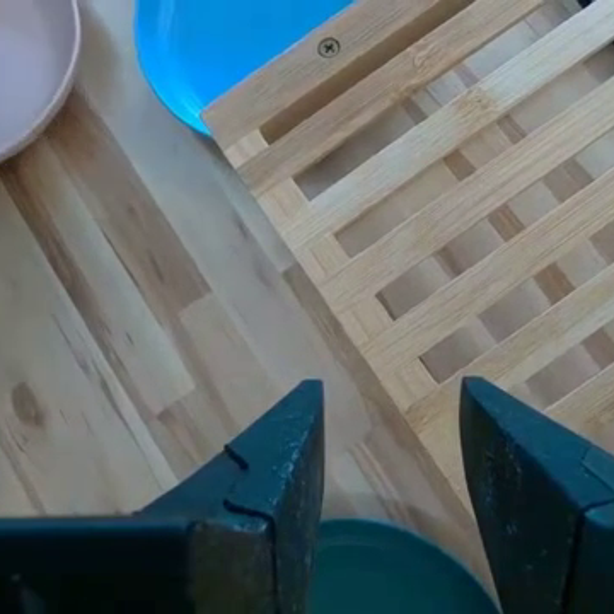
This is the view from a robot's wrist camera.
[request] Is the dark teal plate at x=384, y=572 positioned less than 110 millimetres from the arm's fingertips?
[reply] no
